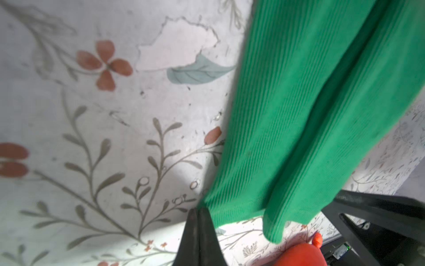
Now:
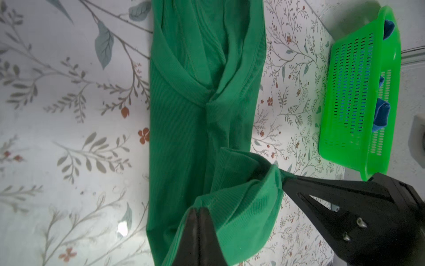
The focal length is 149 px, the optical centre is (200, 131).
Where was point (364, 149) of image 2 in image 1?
out of view
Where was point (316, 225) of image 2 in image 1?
moved
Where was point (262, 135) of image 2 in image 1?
out of view
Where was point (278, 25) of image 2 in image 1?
out of view
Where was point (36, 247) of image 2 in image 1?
out of view
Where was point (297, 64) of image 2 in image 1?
out of view
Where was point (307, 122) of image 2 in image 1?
out of view
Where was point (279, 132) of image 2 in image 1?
out of view
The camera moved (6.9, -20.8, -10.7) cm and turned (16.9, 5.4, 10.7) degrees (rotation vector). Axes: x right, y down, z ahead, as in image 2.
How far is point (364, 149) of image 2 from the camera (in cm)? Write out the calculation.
Match in image 1: out of view, so can't triangulate
Depth ≈ 31.4 cm
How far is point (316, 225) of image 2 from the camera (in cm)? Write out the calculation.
Match in image 1: it moved, so can't triangulate
Depth ≈ 15.7 cm
